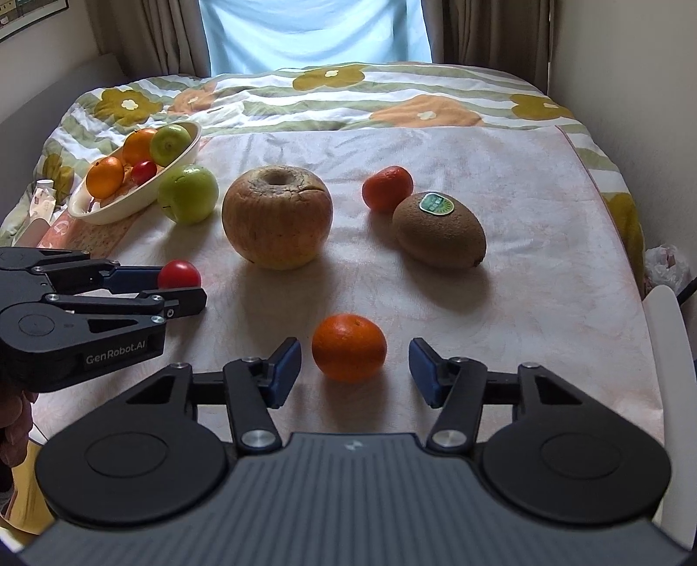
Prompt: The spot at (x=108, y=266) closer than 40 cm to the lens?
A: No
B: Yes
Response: B

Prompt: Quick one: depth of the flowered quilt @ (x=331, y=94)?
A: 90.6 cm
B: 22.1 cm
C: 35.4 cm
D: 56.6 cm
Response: A

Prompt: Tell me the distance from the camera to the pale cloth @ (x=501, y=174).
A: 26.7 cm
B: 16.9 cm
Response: A

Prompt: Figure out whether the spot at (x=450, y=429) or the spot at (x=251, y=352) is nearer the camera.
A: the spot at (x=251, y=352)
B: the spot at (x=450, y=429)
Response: B

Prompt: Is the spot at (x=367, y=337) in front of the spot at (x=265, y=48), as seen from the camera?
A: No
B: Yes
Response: B

